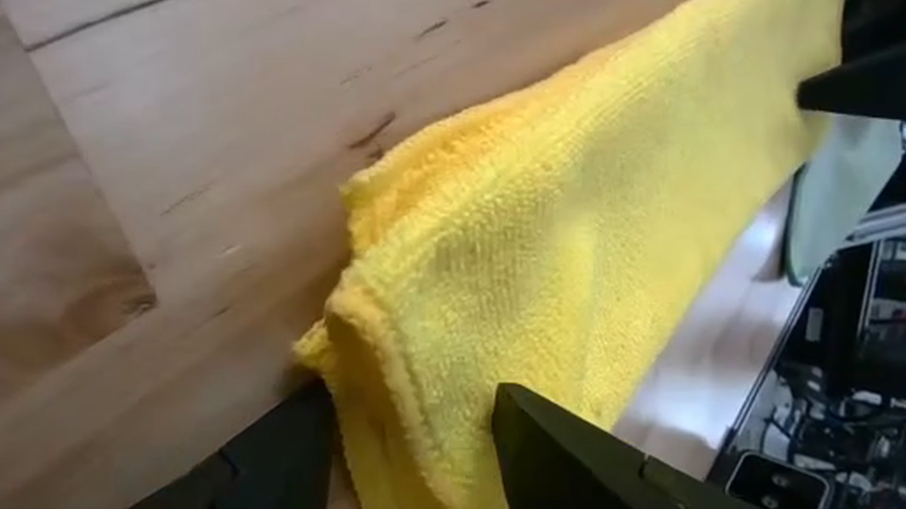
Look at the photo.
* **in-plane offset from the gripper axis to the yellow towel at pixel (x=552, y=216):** 1.1 in to the right, then 1.3 in up
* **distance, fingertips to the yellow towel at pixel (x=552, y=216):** 2.0 in
